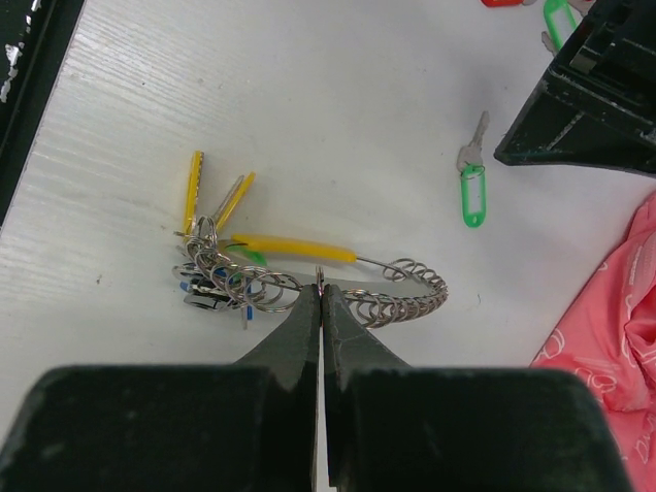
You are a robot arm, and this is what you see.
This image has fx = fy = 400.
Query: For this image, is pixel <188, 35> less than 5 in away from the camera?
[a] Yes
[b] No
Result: [b]
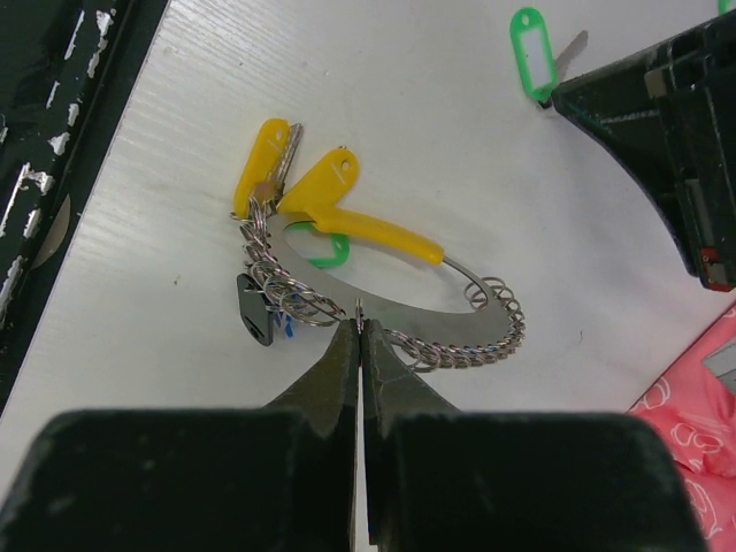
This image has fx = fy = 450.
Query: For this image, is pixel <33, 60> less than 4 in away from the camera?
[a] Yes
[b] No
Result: [b]
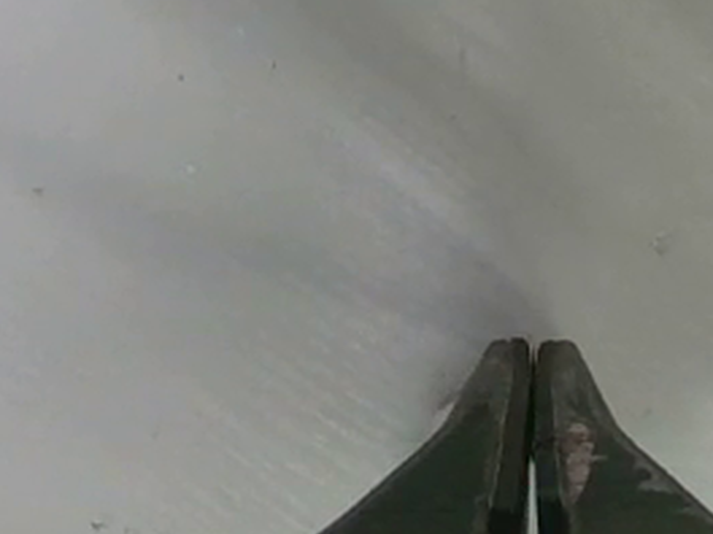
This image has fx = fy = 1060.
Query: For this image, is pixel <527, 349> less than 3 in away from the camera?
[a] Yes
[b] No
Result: [b]
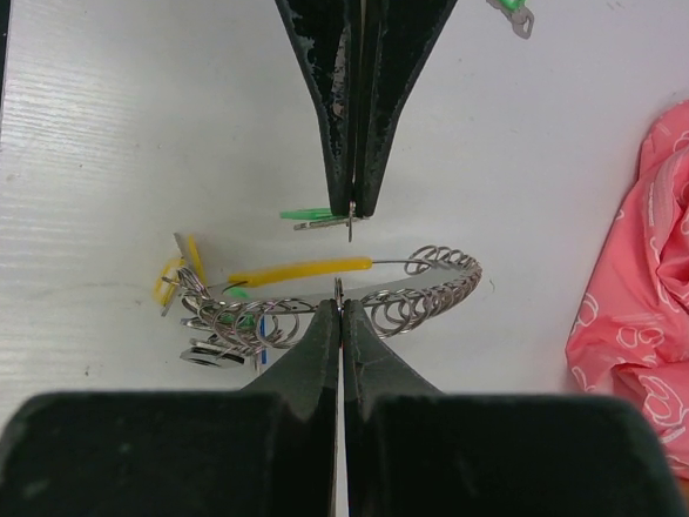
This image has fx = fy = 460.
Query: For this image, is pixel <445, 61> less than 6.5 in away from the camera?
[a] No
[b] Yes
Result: [a]
